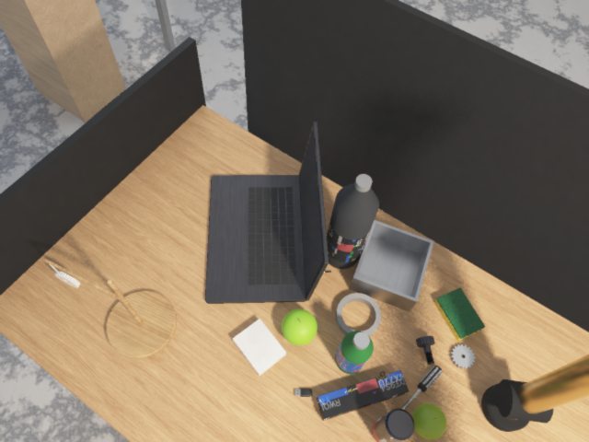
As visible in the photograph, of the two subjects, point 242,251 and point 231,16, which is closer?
point 242,251

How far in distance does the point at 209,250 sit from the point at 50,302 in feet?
1.197

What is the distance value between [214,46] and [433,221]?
1.610m

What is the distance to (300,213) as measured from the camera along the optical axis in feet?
3.932

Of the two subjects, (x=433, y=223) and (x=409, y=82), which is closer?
(x=409, y=82)

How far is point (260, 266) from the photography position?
112.3 centimetres

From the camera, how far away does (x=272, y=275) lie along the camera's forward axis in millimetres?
1113

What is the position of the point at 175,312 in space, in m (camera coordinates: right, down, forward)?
(-0.262, 0.201, 1.062)

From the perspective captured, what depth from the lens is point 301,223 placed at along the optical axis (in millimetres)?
1185

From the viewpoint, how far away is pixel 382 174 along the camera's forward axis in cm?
148.2

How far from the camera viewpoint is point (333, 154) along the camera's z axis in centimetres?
155.4

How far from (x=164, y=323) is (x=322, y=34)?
79.0 cm

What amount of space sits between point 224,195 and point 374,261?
40.4 centimetres

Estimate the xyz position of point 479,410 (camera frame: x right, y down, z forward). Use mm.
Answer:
(384, 394, 1005)

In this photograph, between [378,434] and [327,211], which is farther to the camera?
[327,211]

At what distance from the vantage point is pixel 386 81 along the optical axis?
1199 mm

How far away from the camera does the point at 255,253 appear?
1.139 meters
